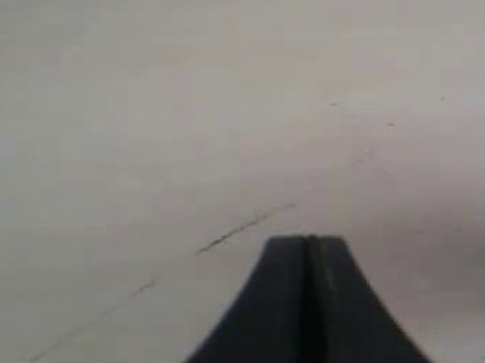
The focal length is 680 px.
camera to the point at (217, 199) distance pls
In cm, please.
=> The camera is 42.2 cm from the point at (217, 199).
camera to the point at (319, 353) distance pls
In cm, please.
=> The camera is 9.2 cm from the point at (319, 353).
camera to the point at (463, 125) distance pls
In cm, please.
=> The camera is 46.1 cm from the point at (463, 125).
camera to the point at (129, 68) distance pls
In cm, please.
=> The camera is 55.4 cm from the point at (129, 68).
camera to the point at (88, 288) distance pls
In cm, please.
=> The camera is 37.6 cm from the point at (88, 288).
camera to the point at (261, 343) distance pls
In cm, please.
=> The camera is 8.4 cm from the point at (261, 343).
